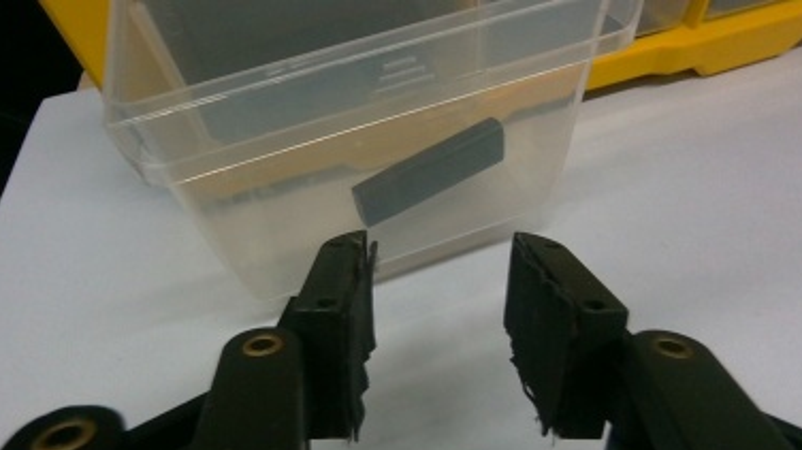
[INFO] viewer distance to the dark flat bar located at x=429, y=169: 14 centimeters.
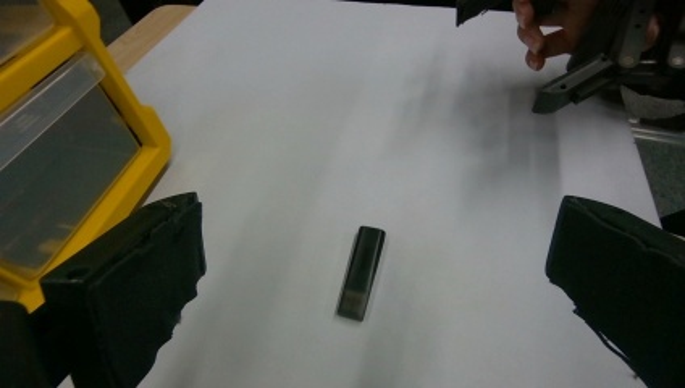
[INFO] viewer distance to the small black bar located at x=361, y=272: 22 centimeters.
